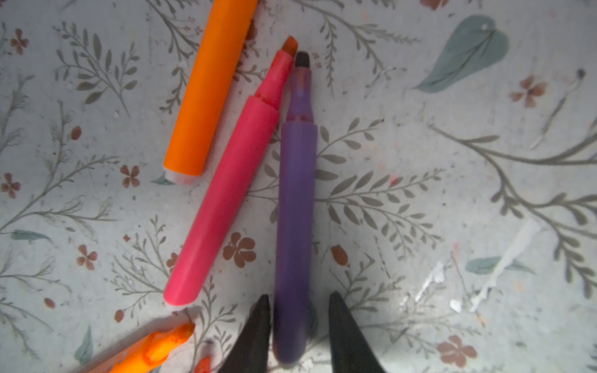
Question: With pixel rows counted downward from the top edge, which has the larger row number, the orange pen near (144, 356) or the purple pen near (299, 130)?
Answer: the orange pen

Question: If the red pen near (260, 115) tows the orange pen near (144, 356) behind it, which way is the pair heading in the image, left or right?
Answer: right

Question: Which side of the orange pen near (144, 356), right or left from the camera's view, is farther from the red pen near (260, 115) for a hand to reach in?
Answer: left

